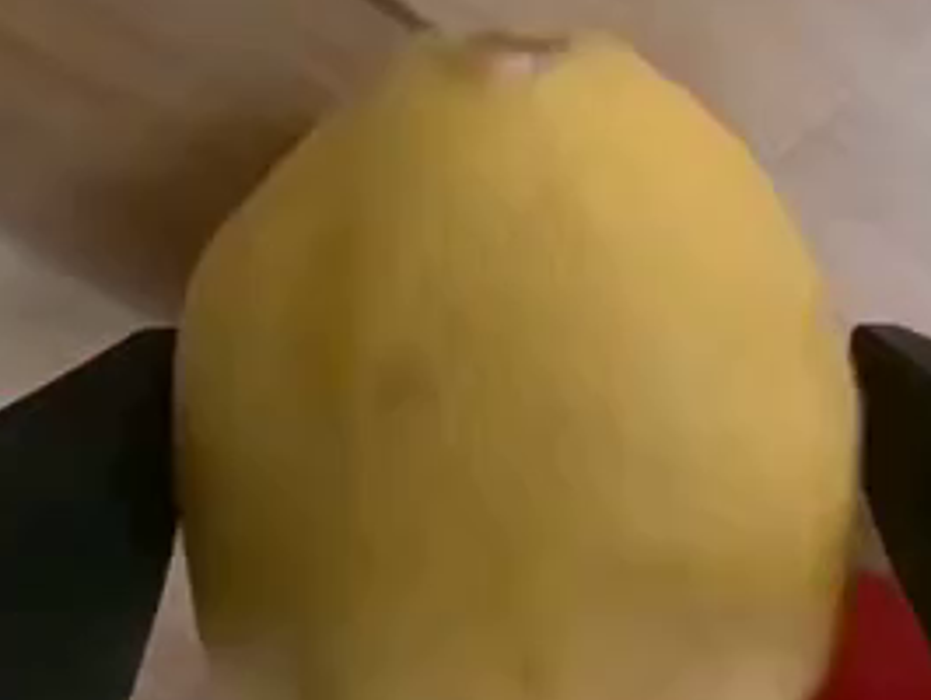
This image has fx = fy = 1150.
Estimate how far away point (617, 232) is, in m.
0.079
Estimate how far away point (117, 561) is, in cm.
8.6
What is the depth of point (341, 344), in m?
0.080
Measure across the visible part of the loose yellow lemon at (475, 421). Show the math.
True size ≈ 5.3 cm
Edge pixels: (180, 421), (855, 421)
Size in pixels = 855 - 180 = 675 px
